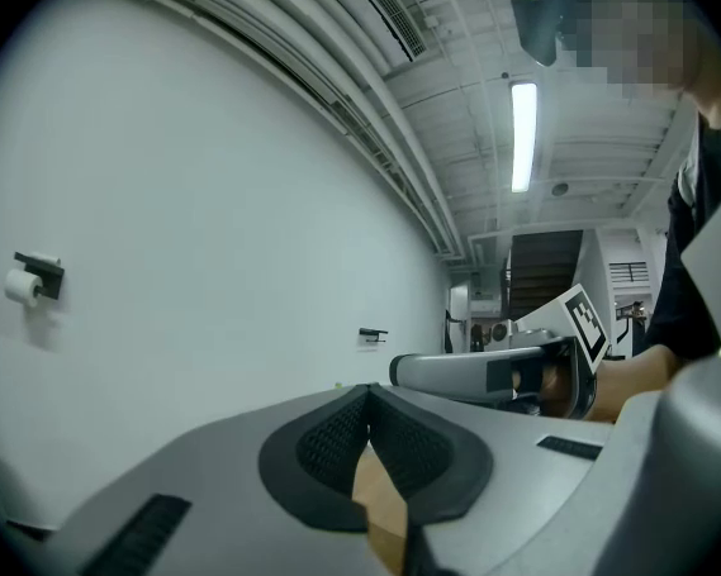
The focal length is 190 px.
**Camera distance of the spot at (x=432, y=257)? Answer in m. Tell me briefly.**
The range from the camera to the spot at (x=432, y=257) is 3.12 m.

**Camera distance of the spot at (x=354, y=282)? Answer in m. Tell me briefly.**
The range from the camera to the spot at (x=354, y=282) is 1.38 m.

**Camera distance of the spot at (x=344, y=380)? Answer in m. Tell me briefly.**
The range from the camera to the spot at (x=344, y=380) is 1.23 m.

